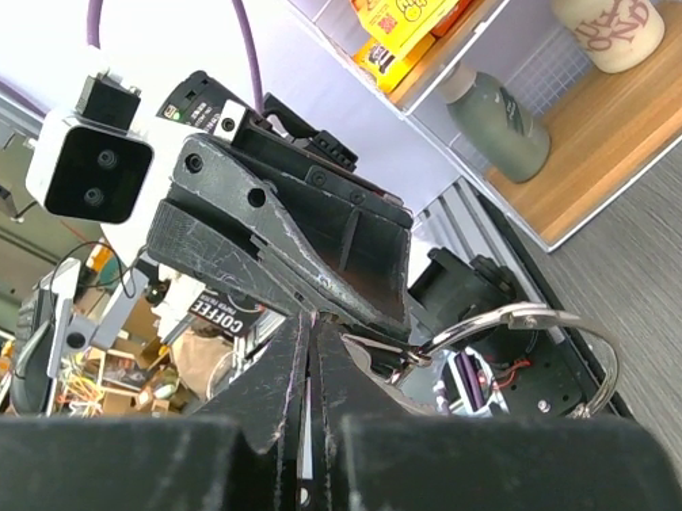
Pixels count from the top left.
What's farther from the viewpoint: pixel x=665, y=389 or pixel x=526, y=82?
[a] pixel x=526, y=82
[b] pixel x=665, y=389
a
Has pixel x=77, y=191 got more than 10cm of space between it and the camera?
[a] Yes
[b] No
a
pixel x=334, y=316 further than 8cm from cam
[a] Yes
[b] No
a
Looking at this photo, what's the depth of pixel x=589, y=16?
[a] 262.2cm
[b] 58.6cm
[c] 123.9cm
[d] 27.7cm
b
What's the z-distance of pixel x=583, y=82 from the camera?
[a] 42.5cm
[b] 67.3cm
b
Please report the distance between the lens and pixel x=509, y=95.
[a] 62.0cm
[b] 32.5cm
a
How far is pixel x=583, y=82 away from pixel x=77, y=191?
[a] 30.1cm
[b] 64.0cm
b
